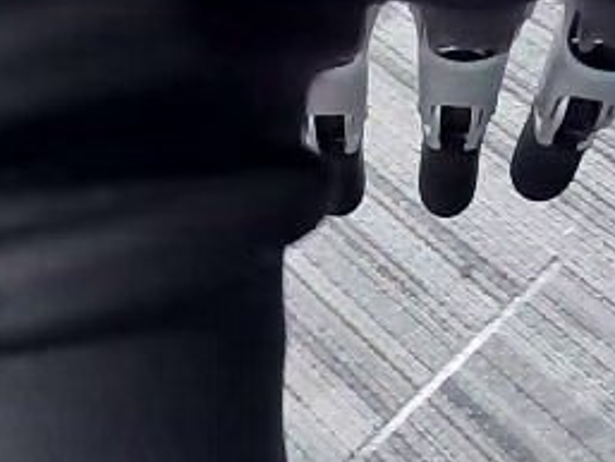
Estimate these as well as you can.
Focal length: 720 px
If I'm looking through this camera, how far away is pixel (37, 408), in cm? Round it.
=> Roughly 5 cm.
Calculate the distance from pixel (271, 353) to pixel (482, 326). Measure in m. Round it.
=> That's roughly 0.51 m.
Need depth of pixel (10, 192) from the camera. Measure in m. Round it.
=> It's roughly 0.05 m from the lens.
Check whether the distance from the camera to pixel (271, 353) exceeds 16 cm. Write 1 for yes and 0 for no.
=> 0
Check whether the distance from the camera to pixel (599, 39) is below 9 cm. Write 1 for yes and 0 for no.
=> 0
